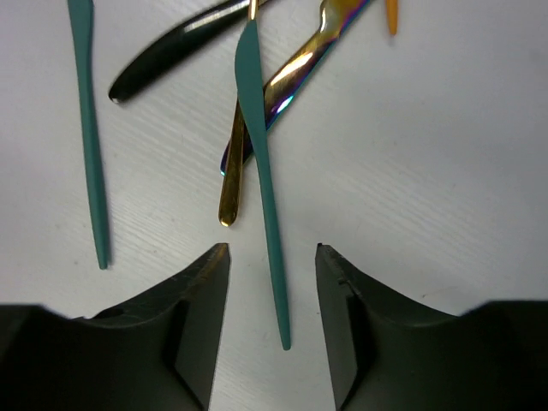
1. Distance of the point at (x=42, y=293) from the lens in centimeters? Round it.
22 cm
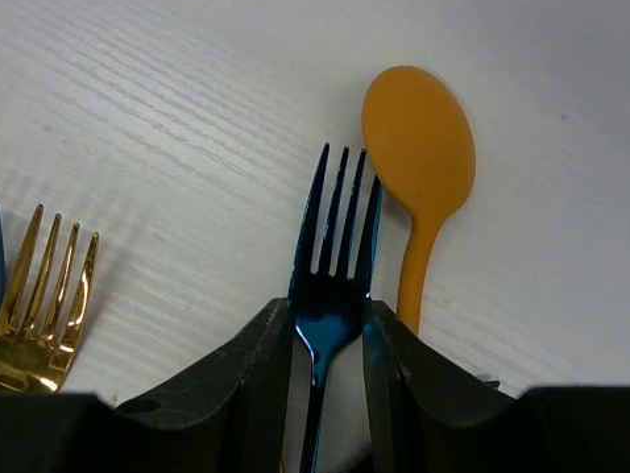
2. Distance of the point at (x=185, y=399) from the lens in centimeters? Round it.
8 cm
